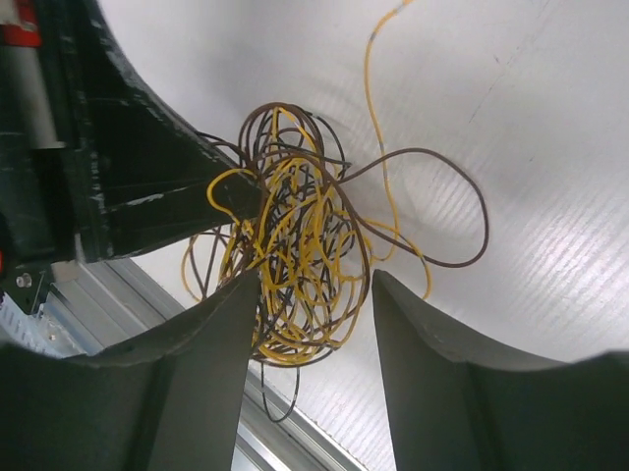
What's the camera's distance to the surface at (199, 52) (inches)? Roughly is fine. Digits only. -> 10
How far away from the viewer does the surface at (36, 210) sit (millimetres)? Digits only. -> 122
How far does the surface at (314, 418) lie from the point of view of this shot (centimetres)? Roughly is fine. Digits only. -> 24
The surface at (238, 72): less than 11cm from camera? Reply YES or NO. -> NO
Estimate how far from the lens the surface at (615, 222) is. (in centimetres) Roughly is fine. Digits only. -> 16
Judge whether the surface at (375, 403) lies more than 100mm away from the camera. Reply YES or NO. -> YES
